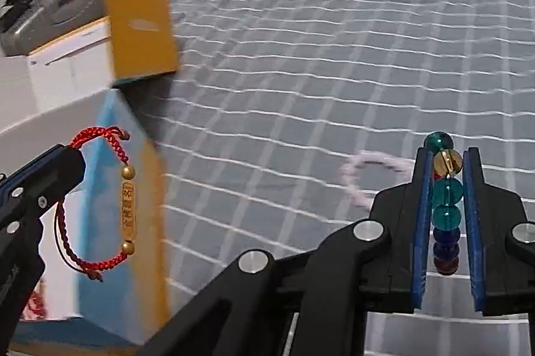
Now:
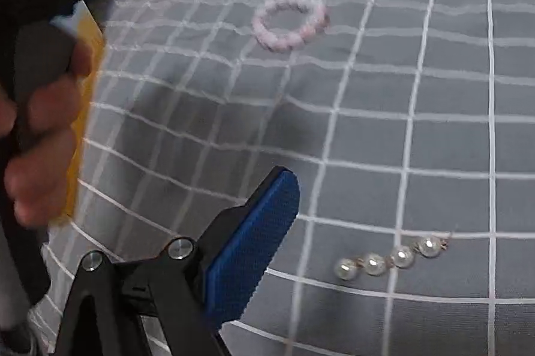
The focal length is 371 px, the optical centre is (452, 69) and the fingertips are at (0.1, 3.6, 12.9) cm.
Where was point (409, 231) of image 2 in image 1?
out of view
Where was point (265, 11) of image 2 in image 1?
[353, 167]
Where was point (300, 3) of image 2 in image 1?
[388, 162]
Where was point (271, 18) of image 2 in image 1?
[361, 174]
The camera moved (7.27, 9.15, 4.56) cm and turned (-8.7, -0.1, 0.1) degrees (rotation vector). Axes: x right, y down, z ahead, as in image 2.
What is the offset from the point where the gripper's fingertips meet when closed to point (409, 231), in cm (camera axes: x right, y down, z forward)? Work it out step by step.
Match in image 1: out of view, so can't triangulate
Estimated depth ≈ 18.1 cm
Right of the camera ≈ -2.2 cm
Down from the camera ≈ 8.5 cm
From the fingertips = (right, down, depth) - fingertips = (-2.2, 8.5, 18.1) - (0.1, 3.6, 12.9) = (-2.3, 4.9, 5.2) cm
Between the fingers? no
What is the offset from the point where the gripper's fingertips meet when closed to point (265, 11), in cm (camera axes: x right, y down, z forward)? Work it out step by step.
Match in image 1: (353, 167)
Lens distortion: too large to triangulate
Estimated depth ≈ 29.5 cm
Right of the camera ≈ -16.5 cm
Down from the camera ≈ -5.1 cm
From the fingertips = (right, down, depth) - fingertips = (-16.5, -5.1, 29.5) - (0.1, 3.6, 12.9) = (-16.6, -8.7, 16.6) cm
Between the fingers? no
